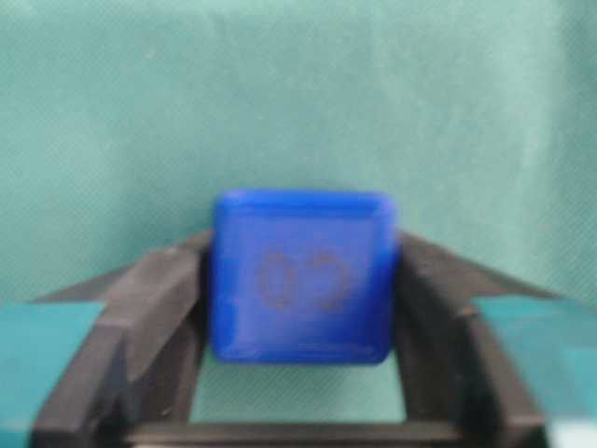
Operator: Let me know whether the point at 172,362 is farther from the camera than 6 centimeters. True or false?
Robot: True
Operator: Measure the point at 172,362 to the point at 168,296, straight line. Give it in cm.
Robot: Around 1.9 centimeters
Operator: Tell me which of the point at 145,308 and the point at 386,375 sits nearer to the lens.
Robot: The point at 145,308
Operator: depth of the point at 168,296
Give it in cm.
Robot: Around 11.4 centimeters
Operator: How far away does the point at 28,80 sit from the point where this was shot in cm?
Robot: Around 15.6 centimeters
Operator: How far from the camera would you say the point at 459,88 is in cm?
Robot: Around 15.6 centimeters
